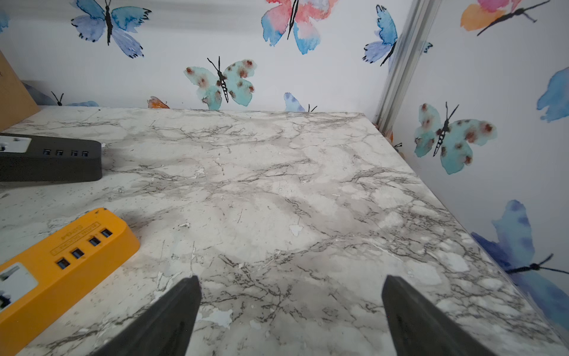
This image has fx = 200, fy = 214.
Distance from the point at (116, 141) to the point at (502, 234)?
a: 23.5 inches b: 36.8 inches c: 57.4 inches d: 89.6 inches
a
please estimate depth for the point at (116, 141)
a: 28.8 inches b: 13.3 inches
b
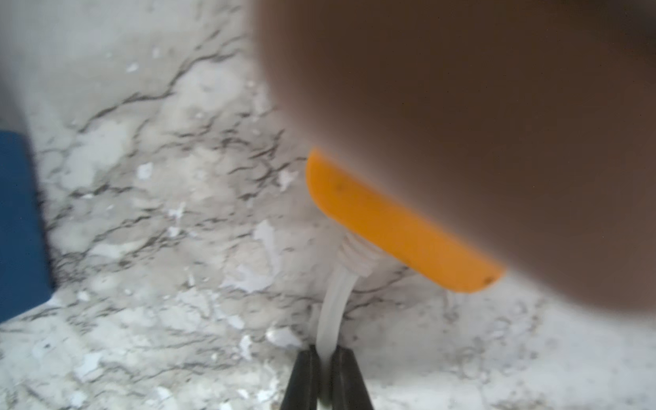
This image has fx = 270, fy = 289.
Distance from the point at (119, 8) to the point at (206, 394)?
a: 9.2 inches b: 29.4 inches c: 16.5 inches d: 5.1 inches
d
please estimate depth for the point at (42, 32)
a: 5.5 inches b: 3.4 inches
b
